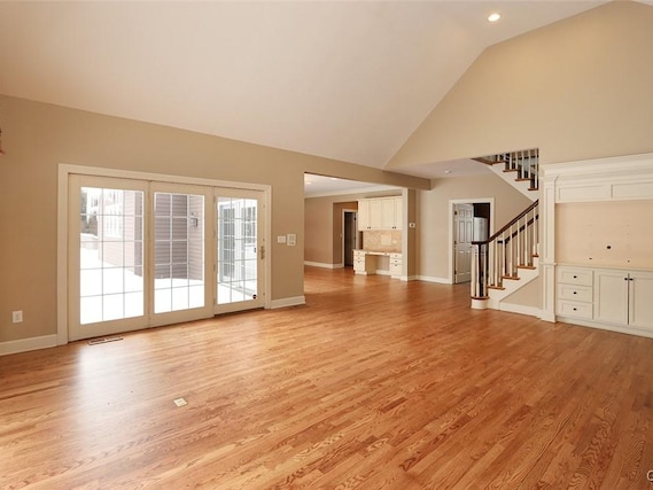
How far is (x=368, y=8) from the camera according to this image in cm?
395

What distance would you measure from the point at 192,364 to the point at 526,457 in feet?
9.38

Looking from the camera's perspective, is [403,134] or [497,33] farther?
[403,134]

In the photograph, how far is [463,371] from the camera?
3247 millimetres

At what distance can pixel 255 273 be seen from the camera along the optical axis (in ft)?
18.8

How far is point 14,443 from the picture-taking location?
2.10 meters

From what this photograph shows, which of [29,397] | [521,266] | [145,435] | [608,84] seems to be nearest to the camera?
[145,435]

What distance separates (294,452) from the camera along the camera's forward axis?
2023 mm

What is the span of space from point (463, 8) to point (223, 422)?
5264 mm

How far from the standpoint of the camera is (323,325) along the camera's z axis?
4.87 m

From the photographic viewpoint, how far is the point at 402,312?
18.5 ft

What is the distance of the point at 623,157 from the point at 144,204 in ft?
20.2

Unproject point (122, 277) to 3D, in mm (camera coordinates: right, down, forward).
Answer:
(-2591, 408, 4358)

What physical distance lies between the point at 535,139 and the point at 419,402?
443 cm

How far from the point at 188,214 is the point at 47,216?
1.59 meters

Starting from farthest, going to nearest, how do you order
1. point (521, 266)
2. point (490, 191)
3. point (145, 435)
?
point (490, 191), point (521, 266), point (145, 435)

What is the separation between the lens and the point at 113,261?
4.28m

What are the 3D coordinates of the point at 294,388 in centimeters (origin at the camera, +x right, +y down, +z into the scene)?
(-27, 120, 289)

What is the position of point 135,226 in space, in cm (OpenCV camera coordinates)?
(-247, -24, 446)

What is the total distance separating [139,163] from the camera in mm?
4429

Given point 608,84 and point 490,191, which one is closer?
point 608,84

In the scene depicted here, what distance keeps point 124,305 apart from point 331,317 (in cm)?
284

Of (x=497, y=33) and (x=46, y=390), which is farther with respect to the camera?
(x=497, y=33)
